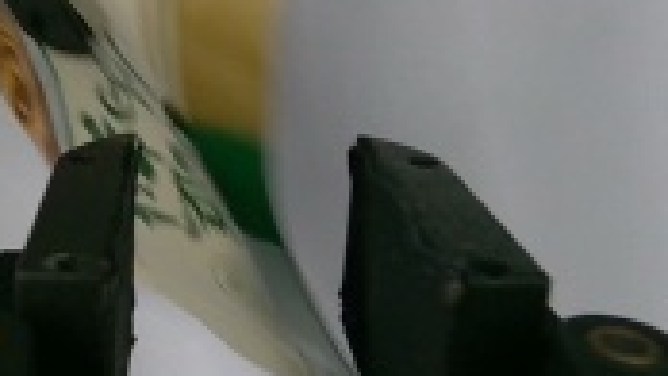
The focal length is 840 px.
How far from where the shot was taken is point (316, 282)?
25.0 cm

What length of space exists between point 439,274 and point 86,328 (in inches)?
1.23

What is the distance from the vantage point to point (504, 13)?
0.271 meters

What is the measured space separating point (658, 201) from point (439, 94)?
0.234 ft

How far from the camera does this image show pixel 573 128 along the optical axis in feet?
0.887

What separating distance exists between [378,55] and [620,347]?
19.4 centimetres

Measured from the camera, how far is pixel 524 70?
10.62 inches

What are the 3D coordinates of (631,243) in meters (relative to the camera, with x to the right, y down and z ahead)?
(0.085, 0.016, 0.269)

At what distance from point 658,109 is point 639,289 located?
5.5 centimetres

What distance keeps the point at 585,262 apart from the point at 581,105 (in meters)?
0.047

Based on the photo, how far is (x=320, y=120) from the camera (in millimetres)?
256

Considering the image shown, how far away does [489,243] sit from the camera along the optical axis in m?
0.081

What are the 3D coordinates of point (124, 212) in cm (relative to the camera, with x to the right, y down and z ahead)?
(-2.1, 0.3, 8.4)

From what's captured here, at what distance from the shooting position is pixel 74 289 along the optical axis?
6.9 centimetres

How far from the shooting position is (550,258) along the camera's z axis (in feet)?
0.865

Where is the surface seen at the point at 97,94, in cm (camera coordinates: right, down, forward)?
(-4.4, -1.7, 15.1)

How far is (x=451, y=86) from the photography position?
0.265 metres
